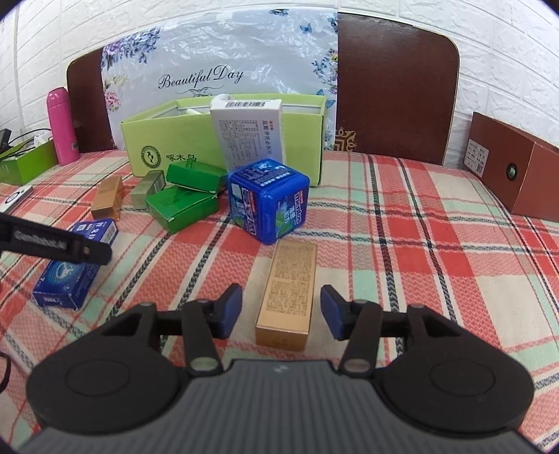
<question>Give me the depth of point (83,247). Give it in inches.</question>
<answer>5.4</answer>
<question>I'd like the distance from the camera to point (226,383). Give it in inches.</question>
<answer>2.0</answer>
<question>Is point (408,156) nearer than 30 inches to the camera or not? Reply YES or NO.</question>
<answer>YES</answer>
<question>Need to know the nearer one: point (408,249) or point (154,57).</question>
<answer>point (408,249)</answer>
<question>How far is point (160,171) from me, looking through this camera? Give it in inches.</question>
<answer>12.0</answer>
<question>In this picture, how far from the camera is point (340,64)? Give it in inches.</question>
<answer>13.6</answer>
